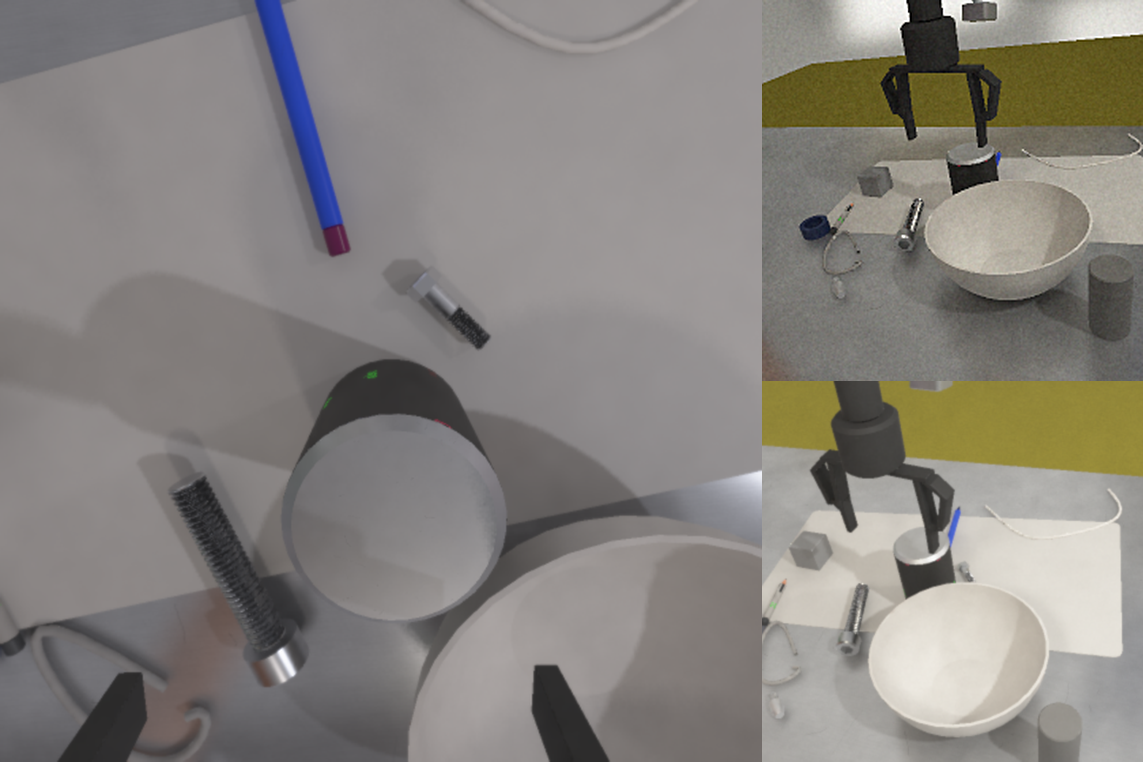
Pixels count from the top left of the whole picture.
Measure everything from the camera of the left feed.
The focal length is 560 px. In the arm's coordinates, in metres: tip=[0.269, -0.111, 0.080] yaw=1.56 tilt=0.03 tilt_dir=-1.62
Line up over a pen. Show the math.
Pen: at (303, 126)
Going straight down, the gripper lands at: (362, 492)
Gap right in the picture: about -0.024 m
Gap up in the picture: about 0.178 m
Picture right, in the arm's axes = (cos(yaw), sin(yaw)) = (cos(1.56), sin(1.56)) = (0.011, 1.000)
Picture up, in the arm's axes = (-sin(yaw), cos(yaw)) = (-1.000, 0.011)
Move = gap right * picture right + gap up * picture up = -0.024 * (0.011, 1.000) + 0.178 * (-1.000, 0.011) = (-0.178, -0.022) m
Target = tip + move = (0.269, -0.111) + (-0.178, -0.022) = (0.091, -0.133) m
Length of the move = sqrt((-0.178)^2 + (-0.022)^2) = 0.179 m
Lined up before moving (within 0.02 m)? 0.179 >= 0.02, so no
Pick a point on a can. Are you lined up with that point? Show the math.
Can: at (393, 498)
Going straight down, the gripper lands at: (362, 492)
Gap right in the picture: about 0.016 m
Gap up in the picture: about 0.046 m
Picture right, in the arm's axes = (cos(yaw), sin(yaw)) = (cos(1.56), sin(1.56)) = (0.011, 1.000)
Picture up, in the arm's axes = (-sin(yaw), cos(yaw)) = (-1.000, 0.011)
Move = gap right * picture right + gap up * picture up = 0.016 * (0.011, 1.000) + 0.046 * (-1.000, 0.011) = (-0.046, 0.017) m
Target = tip + move = (0.269, -0.111) + (-0.046, 0.017) = (0.223, -0.094) m
Length of the move = sqrt((-0.046)^2 + 0.017^2) = 0.049 m
Lined up (within 0.02 m)? 0.049 >= 0.02, so no
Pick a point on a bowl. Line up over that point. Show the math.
Bowl: at (613, 641)
Going straight down, the gripper lands at: (362, 492)
Gap right in the picture: about 0.136 m
Gap up in the picture: about -0.086 m
Picture right, in the arm's axes = (cos(yaw), sin(yaw)) = (cos(1.56), sin(1.56)) = (0.011, 1.000)
Picture up, in the arm's axes = (-sin(yaw), cos(yaw)) = (-1.000, 0.011)
Move = gap right * picture right + gap up * picture up = 0.136 * (0.011, 1.000) + (-0.086) * (-1.000, 0.011) = (0.087, 0.135) m
Target = tip + move = (0.269, -0.111) + (0.087, 0.135) = (0.356, 0.024) m
Length of the move = sqrt(0.087^2 + 0.135^2) = 0.161 m
Lined up before moving (within 0.02 m)? 0.161 >= 0.02, so no
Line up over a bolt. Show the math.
Bolt: at (241, 586)
Going straight down, the gripper lands at: (362, 492)
Gap right in the picture: about -0.061 m
Gap up in the picture: about -0.040 m
Picture right, in the arm's axes = (cos(yaw), sin(yaw)) = (cos(1.56), sin(1.56)) = (0.011, 1.000)
Picture up, in the arm's axes = (-sin(yaw), cos(yaw)) = (-1.000, 0.011)
Move = gap right * picture right + gap up * picture up = -0.061 * (0.011, 1.000) + (-0.040) * (-1.000, 0.011) = (0.039, -0.061) m
Target = tip + move = (0.269, -0.111) + (0.039, -0.061) = (0.308, -0.172) m
Length of the move = sqrt(0.039^2 + (-0.061)^2) = 0.072 m
Lined up before moving (within 0.02 m)? 0.072 >= 0.02, so no
